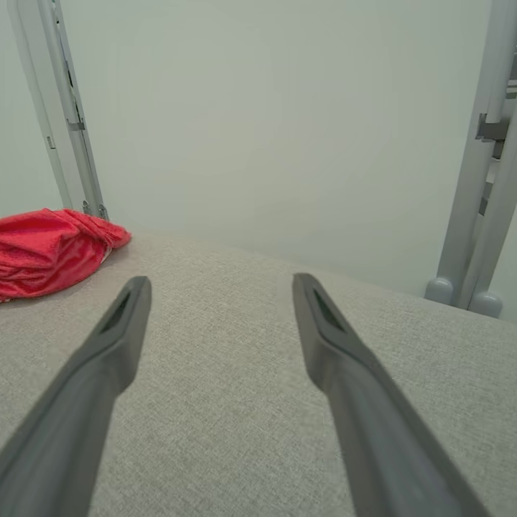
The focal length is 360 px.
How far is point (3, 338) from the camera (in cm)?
32.9
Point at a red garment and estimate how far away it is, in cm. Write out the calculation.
Location: (40, 248)
Opposite edges: (12, 215), (34, 296)
Span in pixels = √((34 − 12)² + (296 − 215)²) = 84 px
Actual span ≈ 8.9 cm
Depth = focal length × actual span ÷ span in pixels = 360 × 8.9 ÷ 84 = 38.1 cm
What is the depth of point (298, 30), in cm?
58.6
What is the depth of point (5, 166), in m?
0.96
